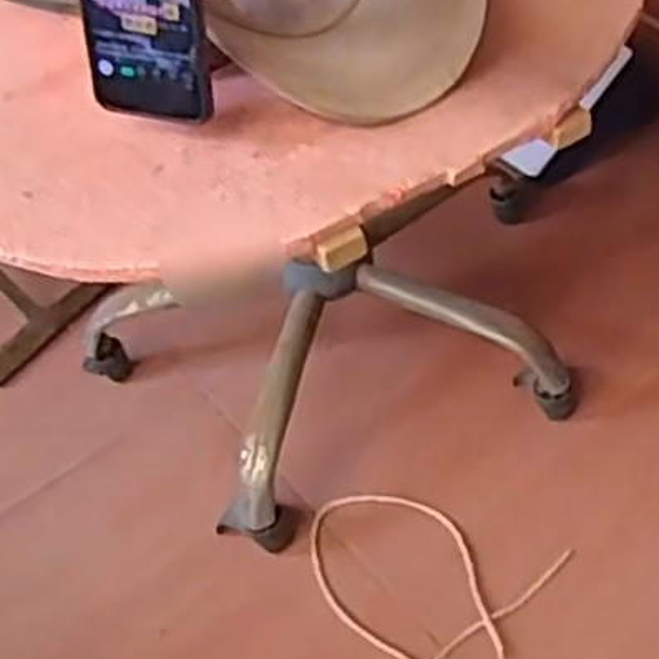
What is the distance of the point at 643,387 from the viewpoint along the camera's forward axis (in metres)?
0.921

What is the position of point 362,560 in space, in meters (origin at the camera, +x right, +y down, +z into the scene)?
(0.030, 0.199, 0.879)

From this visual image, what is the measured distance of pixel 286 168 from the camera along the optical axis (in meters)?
0.612

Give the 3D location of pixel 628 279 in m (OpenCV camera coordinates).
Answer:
(0.306, -0.052, 1.018)

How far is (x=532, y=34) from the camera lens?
637mm

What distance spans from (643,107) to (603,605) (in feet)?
1.991

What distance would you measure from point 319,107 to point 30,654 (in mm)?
521

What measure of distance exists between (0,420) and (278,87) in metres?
0.573

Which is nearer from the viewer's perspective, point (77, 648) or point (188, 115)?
point (188, 115)

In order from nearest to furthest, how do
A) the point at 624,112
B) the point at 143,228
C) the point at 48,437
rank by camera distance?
the point at 143,228
the point at 48,437
the point at 624,112

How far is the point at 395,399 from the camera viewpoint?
0.980m

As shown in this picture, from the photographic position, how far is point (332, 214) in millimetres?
587

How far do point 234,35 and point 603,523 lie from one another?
0.488 metres

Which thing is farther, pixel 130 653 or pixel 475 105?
pixel 130 653

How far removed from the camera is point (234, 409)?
1.004 meters

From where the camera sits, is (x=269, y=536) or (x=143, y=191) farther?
(x=269, y=536)

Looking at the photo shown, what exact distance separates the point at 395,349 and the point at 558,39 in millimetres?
445

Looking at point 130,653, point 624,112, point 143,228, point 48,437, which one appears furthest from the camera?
point 624,112

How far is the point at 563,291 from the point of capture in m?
1.013

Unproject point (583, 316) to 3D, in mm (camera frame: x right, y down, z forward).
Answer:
(252, -14, 989)

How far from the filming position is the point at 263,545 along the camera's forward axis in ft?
2.928

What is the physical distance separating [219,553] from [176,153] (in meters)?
0.408

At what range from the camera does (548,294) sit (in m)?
1.008
